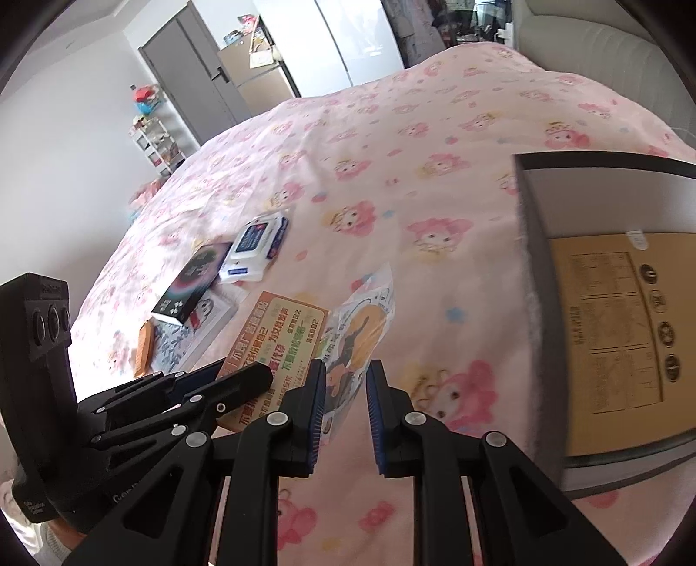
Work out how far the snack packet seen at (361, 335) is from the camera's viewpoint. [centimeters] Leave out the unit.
14.1
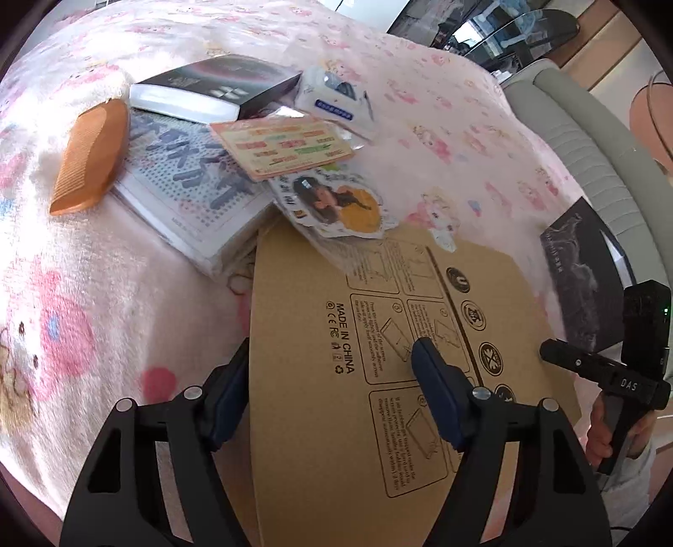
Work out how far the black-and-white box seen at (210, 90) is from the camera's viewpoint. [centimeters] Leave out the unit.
13.8
